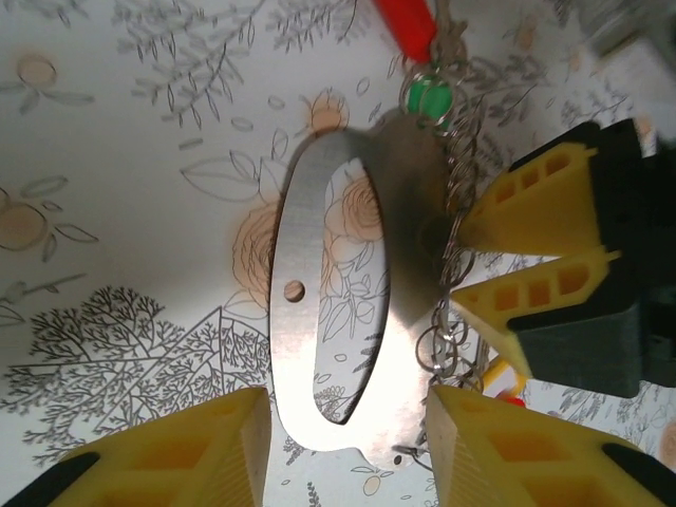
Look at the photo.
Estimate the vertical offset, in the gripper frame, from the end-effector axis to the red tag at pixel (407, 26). Move 83 mm up.
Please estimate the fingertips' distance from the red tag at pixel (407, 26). Looks like 151 mm.
